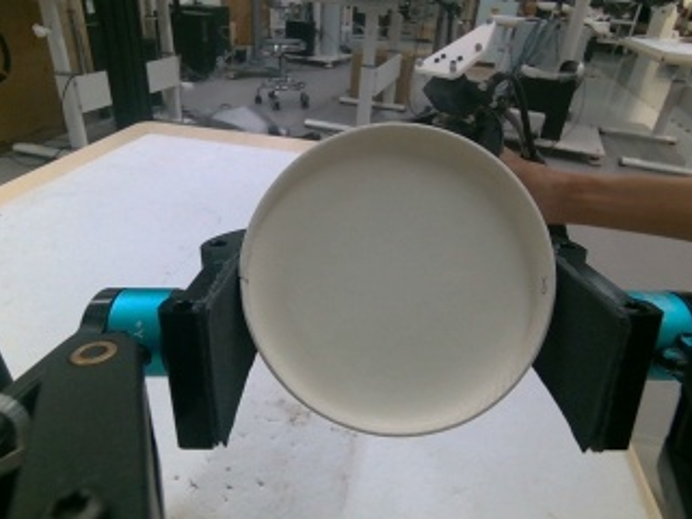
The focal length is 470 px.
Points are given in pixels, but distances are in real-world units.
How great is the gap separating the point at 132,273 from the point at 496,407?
27.3cm

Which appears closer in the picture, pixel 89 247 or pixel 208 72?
pixel 89 247

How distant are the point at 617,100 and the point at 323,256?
474.4 cm

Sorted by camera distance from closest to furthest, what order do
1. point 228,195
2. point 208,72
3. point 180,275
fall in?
point 180,275
point 228,195
point 208,72

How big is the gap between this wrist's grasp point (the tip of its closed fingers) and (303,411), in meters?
0.165

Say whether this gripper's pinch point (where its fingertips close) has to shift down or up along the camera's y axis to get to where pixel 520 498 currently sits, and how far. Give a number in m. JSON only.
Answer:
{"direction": "down", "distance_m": 0.106}

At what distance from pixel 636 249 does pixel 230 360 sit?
7.487 ft

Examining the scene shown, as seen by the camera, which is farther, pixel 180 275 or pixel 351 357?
pixel 180 275

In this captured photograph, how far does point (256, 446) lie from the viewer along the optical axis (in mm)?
235

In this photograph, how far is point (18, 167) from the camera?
201.9 cm

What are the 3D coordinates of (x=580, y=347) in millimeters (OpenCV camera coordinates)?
(39, 15, 78)

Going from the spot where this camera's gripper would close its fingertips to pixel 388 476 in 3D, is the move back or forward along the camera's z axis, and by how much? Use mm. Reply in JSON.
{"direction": "forward", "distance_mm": 112}

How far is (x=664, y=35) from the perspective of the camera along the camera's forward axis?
11.692 feet

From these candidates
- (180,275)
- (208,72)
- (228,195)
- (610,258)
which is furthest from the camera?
(208,72)

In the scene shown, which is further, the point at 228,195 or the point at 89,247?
the point at 228,195

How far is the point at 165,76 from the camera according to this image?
7.930 ft

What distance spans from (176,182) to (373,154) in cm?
46.7

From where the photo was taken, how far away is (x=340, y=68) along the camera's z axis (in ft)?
15.025

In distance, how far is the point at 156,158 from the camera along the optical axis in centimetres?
56.6

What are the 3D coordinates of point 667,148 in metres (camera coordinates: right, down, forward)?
(2.359, -0.819, 3.421)

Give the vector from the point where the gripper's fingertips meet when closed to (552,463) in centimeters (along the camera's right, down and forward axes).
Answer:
(9.6, 9.7, 12.5)

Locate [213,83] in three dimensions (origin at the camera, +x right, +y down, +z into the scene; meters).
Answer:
(-1.010, -1.337, 3.551)

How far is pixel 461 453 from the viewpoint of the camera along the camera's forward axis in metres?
0.240

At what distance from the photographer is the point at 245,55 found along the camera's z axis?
4134 millimetres

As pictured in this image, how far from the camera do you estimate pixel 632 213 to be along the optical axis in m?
0.409

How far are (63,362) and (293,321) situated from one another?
37 millimetres
